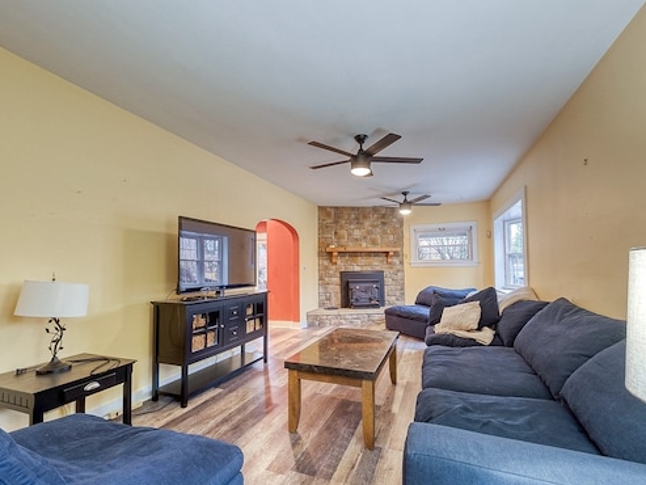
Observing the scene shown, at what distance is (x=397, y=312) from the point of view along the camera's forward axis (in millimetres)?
5175

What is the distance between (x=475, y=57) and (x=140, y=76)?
7.35ft

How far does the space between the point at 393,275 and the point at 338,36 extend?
18.1 ft

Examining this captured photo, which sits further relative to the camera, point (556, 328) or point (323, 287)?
point (323, 287)

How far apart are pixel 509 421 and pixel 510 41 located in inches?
81.4

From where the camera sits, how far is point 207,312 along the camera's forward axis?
3008 millimetres

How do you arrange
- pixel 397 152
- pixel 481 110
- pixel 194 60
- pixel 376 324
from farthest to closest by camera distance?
pixel 376 324, pixel 397 152, pixel 481 110, pixel 194 60

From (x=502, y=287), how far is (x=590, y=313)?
367 centimetres

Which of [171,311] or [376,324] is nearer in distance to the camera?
[171,311]

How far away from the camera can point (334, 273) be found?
6733 millimetres

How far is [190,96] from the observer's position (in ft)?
8.20

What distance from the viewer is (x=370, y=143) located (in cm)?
334

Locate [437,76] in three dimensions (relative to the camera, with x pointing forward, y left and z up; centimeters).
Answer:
(222, -79, 114)

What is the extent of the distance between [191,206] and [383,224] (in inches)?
172

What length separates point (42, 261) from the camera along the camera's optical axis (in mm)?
2165

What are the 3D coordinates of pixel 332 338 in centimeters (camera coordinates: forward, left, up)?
(297, -9, -94)

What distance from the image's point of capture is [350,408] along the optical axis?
2.57m

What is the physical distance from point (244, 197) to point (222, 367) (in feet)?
7.12

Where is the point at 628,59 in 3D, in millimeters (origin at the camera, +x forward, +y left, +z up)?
(1759, -1686, 1000)

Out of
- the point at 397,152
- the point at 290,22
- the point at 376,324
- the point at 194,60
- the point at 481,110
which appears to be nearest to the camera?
the point at 290,22

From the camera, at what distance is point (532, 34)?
5.99 feet

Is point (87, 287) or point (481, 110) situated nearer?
point (87, 287)

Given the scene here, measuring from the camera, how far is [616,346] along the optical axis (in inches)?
51.3
